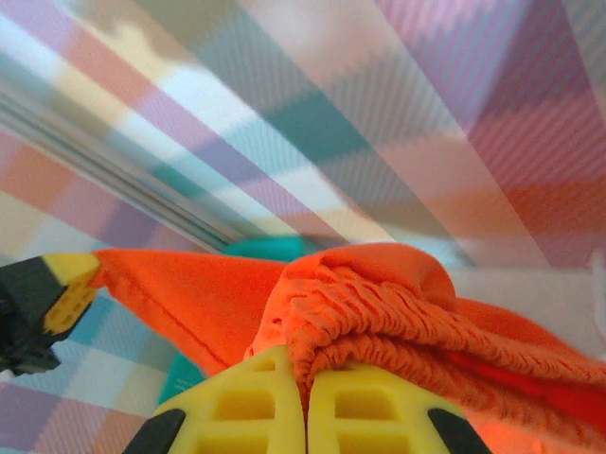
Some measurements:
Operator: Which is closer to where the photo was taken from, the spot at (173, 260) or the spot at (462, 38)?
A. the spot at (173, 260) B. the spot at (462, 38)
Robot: B
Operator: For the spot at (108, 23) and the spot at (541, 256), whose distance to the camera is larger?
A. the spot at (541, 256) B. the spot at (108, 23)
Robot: A
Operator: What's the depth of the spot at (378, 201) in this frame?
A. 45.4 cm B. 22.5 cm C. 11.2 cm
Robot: A
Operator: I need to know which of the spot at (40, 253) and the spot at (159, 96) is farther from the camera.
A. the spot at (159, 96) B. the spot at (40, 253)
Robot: B
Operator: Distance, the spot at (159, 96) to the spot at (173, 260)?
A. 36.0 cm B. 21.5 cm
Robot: B
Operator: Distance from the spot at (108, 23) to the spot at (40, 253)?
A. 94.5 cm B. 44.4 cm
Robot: B
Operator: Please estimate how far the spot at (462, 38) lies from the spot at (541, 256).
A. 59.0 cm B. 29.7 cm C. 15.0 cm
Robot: B
